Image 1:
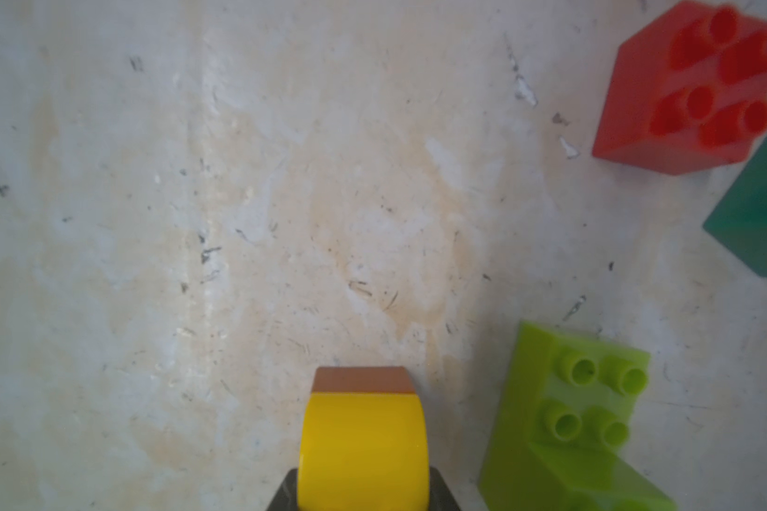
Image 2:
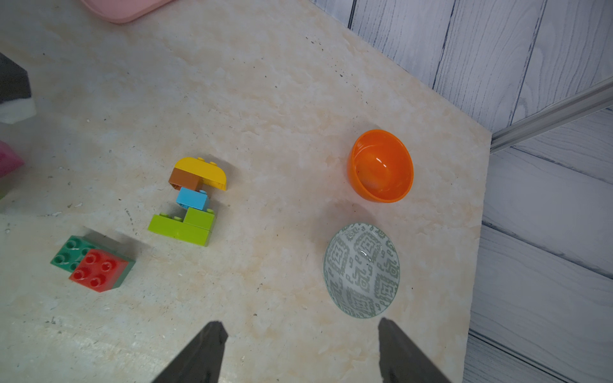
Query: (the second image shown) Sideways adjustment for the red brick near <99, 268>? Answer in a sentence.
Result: With respect to the gripper tips, the lateral displacement of the red brick near <99, 268> is 212 mm left.
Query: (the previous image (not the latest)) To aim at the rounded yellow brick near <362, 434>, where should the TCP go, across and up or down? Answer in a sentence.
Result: The gripper is lined up with the rounded yellow brick near <362, 434> once it moves 1 mm left and 26 mm up.
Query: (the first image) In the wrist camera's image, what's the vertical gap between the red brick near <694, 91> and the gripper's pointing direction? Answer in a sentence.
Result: To line the gripper up with the red brick near <694, 91> in its own frame, it must move 96 mm up.
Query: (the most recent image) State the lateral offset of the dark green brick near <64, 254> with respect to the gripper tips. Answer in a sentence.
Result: Relative to the jaws, the side-to-side position of the dark green brick near <64, 254> is 255 mm left.
